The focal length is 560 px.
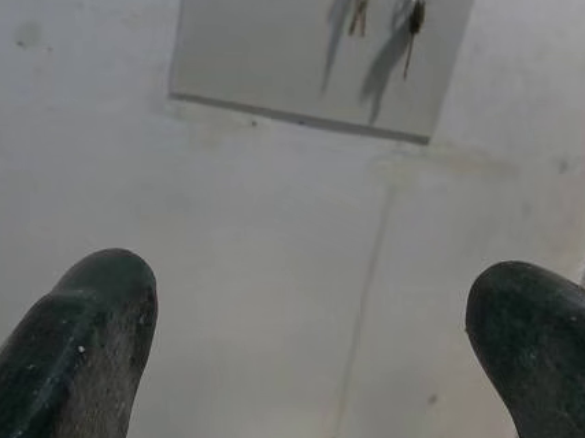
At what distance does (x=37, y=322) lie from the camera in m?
0.072

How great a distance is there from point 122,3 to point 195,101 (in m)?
0.117

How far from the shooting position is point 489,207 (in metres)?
0.687

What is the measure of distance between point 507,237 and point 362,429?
1.109ft

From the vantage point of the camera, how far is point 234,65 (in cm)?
57.7

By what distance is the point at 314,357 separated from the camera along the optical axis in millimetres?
730

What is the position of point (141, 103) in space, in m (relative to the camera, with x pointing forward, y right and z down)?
(0.581, -0.158, -0.121)

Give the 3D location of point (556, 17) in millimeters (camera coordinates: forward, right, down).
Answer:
(613, 288, -219)

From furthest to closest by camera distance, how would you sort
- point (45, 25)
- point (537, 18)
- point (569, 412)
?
point (537, 18)
point (45, 25)
point (569, 412)

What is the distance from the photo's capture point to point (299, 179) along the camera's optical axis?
2.078 ft

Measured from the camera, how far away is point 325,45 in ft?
1.900

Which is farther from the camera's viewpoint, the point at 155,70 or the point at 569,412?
the point at 155,70

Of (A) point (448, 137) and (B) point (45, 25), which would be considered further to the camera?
(A) point (448, 137)

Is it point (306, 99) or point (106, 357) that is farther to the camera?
point (306, 99)

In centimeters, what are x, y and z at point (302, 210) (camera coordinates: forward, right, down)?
(64.8, 1.2, -1.0)

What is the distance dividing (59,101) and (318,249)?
331 millimetres

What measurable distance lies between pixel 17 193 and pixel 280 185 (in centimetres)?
29.0

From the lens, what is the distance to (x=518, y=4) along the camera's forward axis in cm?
59.9

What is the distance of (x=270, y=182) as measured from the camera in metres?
0.630

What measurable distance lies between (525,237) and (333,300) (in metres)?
0.257

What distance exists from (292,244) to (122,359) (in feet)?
1.905

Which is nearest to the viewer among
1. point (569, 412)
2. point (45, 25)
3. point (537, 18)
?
point (569, 412)

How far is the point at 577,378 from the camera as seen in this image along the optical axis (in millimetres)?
72
